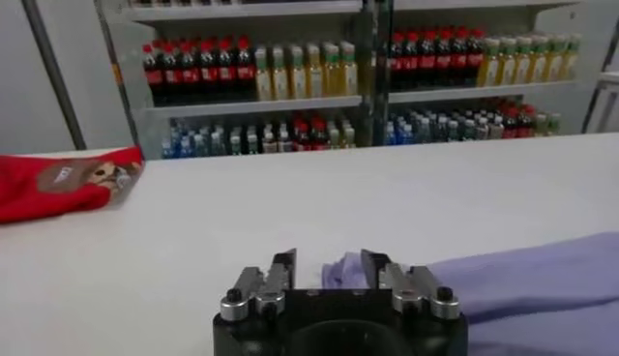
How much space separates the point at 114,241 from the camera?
1.288 ft

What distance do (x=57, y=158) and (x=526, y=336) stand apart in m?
0.771

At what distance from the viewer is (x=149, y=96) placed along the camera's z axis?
129.9 centimetres

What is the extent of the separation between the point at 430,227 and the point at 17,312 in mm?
439

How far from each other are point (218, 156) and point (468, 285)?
4.152 ft

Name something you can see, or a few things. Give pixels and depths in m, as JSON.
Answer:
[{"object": "shirt", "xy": [522, 281], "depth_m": 0.305}]

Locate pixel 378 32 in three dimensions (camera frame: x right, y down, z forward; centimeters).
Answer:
(25.6, -55.8, 117.8)

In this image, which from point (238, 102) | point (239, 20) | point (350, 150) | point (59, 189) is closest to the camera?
point (59, 189)

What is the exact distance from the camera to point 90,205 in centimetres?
45.2

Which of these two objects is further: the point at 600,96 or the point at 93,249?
the point at 600,96

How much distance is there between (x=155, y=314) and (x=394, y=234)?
0.874 ft

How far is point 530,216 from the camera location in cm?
40.5

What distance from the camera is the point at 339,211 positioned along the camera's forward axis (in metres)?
0.432

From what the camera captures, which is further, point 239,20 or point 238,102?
point 239,20

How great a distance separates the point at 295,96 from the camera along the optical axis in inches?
52.89

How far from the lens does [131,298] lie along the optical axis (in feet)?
1.015

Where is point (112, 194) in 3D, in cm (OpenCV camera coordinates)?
(-28.4, 1.7, 45.7)

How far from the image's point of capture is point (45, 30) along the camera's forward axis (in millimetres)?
1677
